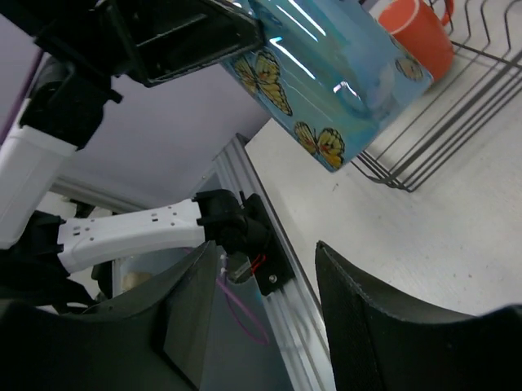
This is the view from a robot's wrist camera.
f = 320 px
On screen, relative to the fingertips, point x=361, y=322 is lower.
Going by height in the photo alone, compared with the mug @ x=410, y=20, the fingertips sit lower.
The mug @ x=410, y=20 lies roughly 36.8cm from the fingertips.
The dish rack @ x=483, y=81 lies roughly 43.1cm from the fingertips.
